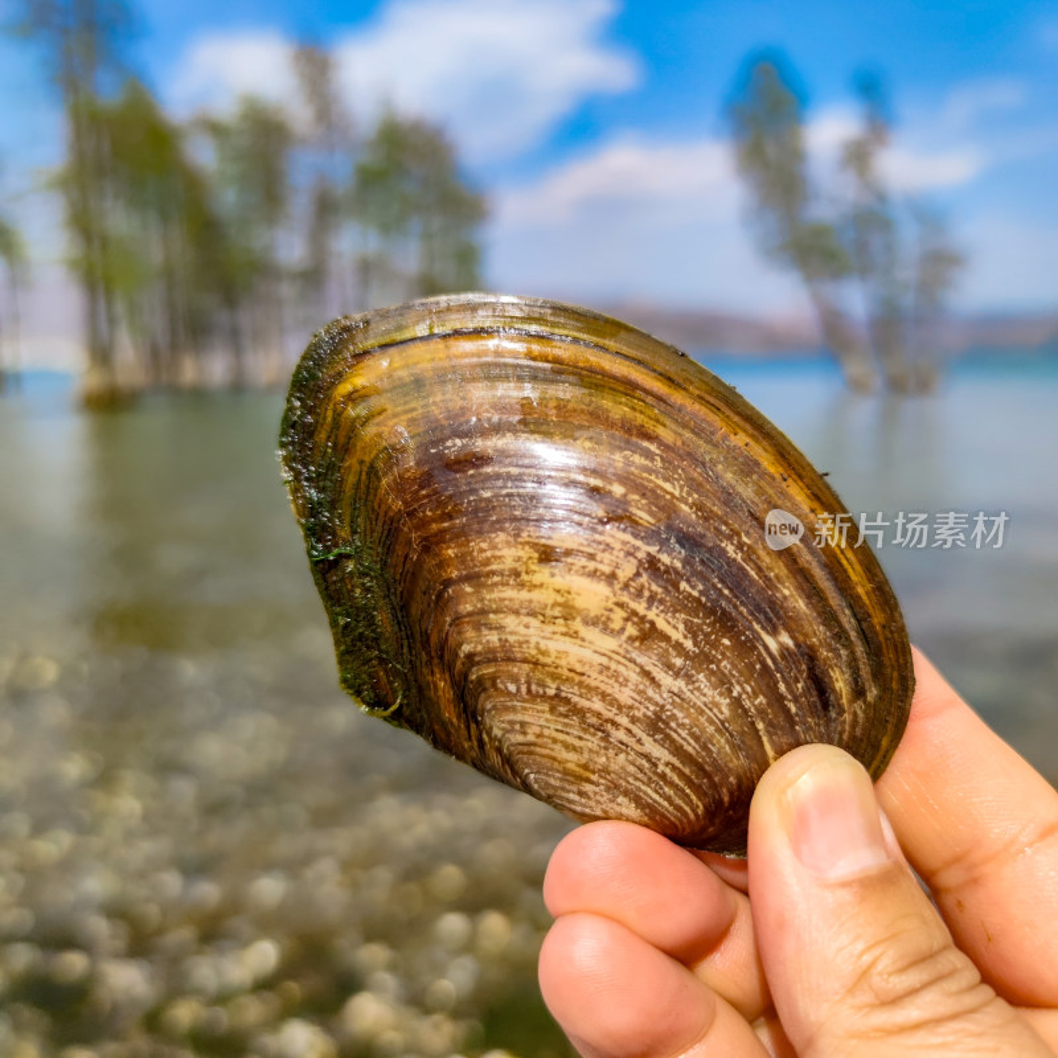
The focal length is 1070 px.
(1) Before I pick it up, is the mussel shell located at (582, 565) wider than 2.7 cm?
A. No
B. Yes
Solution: B
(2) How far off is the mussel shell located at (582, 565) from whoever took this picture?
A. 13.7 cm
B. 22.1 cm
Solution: A
